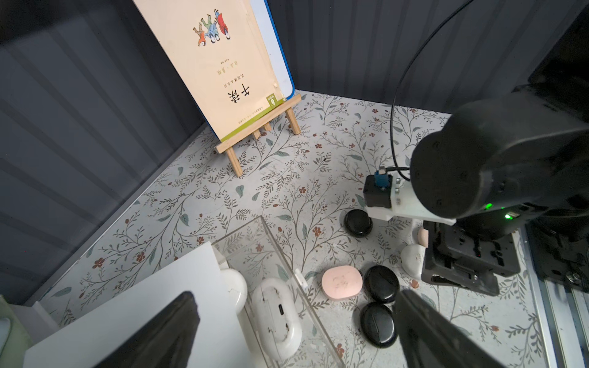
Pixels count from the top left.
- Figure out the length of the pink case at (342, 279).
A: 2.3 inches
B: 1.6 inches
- A
